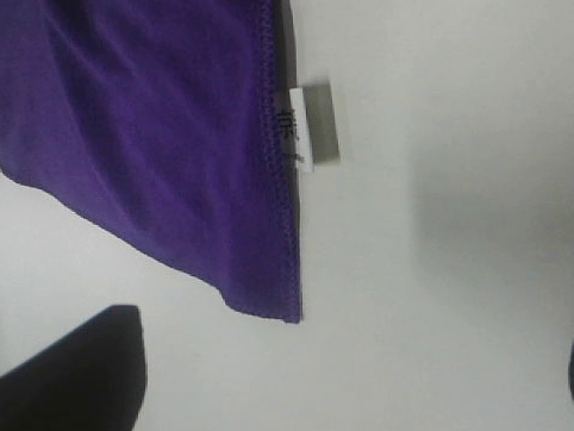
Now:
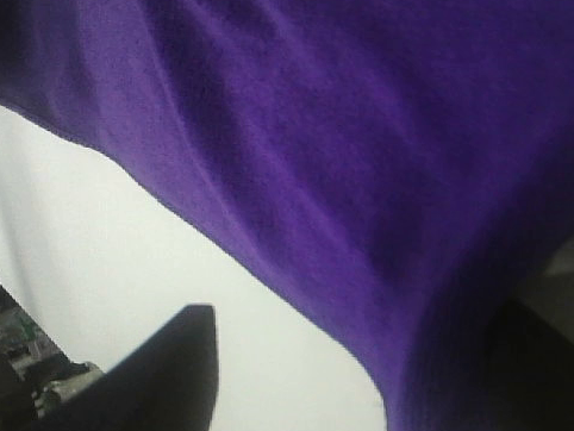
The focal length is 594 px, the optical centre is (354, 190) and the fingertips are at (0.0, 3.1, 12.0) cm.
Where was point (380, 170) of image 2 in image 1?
[185, 142]
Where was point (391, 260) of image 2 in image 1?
[198, 198]
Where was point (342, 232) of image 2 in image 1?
[172, 189]
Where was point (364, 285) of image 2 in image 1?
[188, 222]
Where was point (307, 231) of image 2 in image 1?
[157, 197]
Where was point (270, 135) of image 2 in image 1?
[134, 139]
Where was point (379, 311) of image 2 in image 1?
[198, 235]
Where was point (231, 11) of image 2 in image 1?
[106, 63]
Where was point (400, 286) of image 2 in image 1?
[204, 214]
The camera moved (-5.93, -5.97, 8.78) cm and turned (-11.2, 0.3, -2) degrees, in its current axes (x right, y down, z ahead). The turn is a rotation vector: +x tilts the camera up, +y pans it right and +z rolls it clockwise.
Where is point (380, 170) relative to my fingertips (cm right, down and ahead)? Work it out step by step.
Match in image 1: (185, 142)
Lens distortion: small
With the camera's turn undone = (185, 142) rotated by (11.2, -0.3, 2) degrees = (179, 15)
Parallax in x = 179 − 380 = -201 px
Pixels from centre = 179 − 354 = -175 px
Depth = (focal length × move right − pixels from centre × move ahead) / parallax = (594 × (-5.93) − (-175) × 8.78) / (-201) = (-3522.42 − (-1536.5)) / (-201) = -1985.92 / (-201) = 9.9 cm
Right of the camera = (x − centre x) × depth / focal length = (380 − 354) × 9.9 / 594 = 0.4 cm
Down from the camera = (y − centre y) × depth / focal length = (170 − 190) × 9.9 / 594 = -0.3 cm
Offset = (right, down, depth) − fingertips = (0.4, -0.3, 9.9) − (0.0, 3.1, 12.0) = (0.4, -3.4, -2.1) cm
Between the fingers? no
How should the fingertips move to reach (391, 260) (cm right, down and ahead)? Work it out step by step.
Match in image 1: (198, 198)
Lens distortion: small
With the camera's turn undone = (198, 198) rotated by (11.2, -0.3, 2) degrees = (194, 75)
Parallax in x = 194 − 391 = -197 px
Pixels from centre = 194 − 354 = -160 px
Depth = (focal length × move right − pixels from centre × move ahead) / parallax = (594 × (-5.93) − (-160) × 8.78) / (-197) = (-3522.42 − (-1404.8)) / (-197) = -2117.62 / (-197) = 10.7 cm
Right of the camera = (x − centre x) × depth / focal length = (391 − 354) × 10.7 / 594 = 0.7 cm
Down from the camera = (y − centre y) × depth / focal length = (260 − 190) × 10.7 / 594 = 1.3 cm
Offset = (right, down, depth) − fingertips = (0.7, 1.3, 10.7) − (0.0, 3.1, 12.0) = (0.7, -1.8, -1.3) cm
Between the fingers? no
